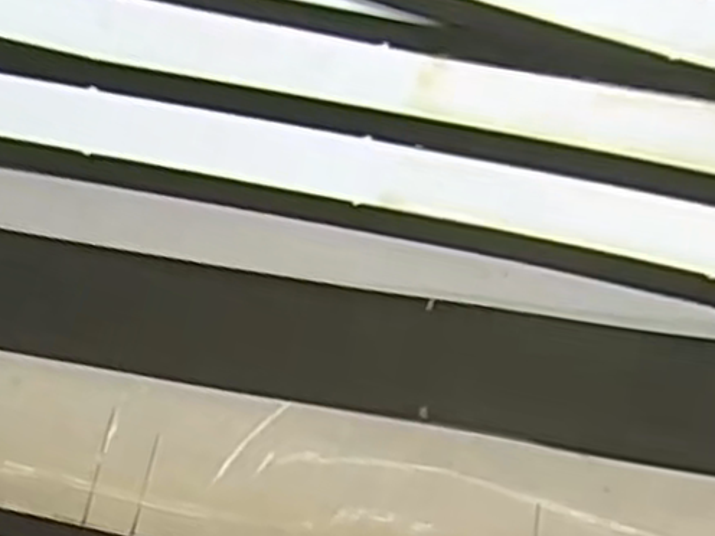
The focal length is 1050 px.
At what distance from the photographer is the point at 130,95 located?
0.979 ft

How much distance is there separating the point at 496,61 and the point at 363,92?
37 mm

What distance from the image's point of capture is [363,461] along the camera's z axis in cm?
28.2

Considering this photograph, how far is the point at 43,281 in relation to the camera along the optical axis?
0.291 meters

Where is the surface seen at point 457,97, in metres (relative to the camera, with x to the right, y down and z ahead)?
(0.027, -0.048, 0.301)

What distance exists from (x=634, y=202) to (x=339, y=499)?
117mm

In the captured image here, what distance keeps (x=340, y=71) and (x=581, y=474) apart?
0.127m

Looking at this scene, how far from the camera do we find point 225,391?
285 millimetres

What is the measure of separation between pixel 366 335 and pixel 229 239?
49 mm

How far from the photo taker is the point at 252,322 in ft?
0.960

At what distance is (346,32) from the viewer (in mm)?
297

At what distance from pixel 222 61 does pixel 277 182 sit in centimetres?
3.8

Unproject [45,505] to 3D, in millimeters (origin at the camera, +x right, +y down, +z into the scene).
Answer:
(-81, 61, 265)

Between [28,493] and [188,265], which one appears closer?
[28,493]

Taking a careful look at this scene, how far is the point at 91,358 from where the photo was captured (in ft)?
0.932

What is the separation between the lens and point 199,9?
0.297 metres

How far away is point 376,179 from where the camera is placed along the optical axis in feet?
0.999

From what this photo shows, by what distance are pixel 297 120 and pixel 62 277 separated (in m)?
0.081

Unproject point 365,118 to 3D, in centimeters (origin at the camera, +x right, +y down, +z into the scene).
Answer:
(0.1, -4.3, 30.3)
